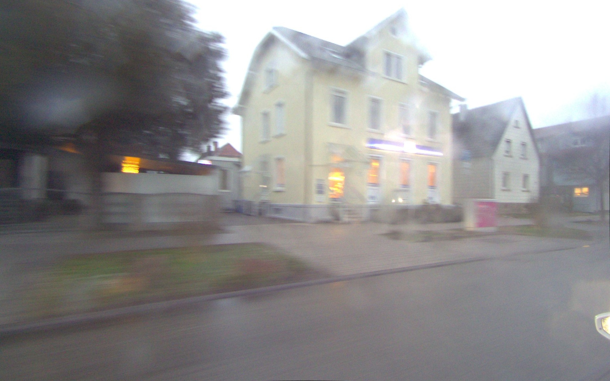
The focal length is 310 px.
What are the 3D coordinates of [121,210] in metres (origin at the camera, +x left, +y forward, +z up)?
(7.15, 12.05, -0.65)

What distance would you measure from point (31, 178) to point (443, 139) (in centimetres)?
2471

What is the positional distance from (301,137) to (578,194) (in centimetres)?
3556

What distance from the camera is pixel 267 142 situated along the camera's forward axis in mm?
21952

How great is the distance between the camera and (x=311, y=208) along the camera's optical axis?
16.9 metres

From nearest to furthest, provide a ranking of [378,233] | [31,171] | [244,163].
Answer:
[378,233]
[31,171]
[244,163]

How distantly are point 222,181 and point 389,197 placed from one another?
1711cm

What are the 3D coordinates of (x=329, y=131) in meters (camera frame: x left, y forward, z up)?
(-1.27, 17.65, 3.31)

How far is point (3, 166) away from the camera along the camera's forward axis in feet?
47.6

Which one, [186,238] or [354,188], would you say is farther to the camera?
[354,188]

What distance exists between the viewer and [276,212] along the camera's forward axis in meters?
20.4

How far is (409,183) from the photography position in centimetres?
2113

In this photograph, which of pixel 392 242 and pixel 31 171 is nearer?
pixel 392 242

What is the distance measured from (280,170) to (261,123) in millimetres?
4299

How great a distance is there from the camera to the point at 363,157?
19137 millimetres

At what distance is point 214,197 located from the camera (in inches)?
267

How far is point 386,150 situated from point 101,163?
1517 cm

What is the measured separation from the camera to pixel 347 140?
18.3 metres

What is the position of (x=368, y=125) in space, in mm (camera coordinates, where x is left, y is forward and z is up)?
(-3754, 19322, 4006)

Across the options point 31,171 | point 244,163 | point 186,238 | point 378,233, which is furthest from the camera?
point 244,163

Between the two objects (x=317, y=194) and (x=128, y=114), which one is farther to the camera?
(x=317, y=194)

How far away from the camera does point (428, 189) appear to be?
73.0ft

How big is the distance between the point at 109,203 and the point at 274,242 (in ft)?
23.5
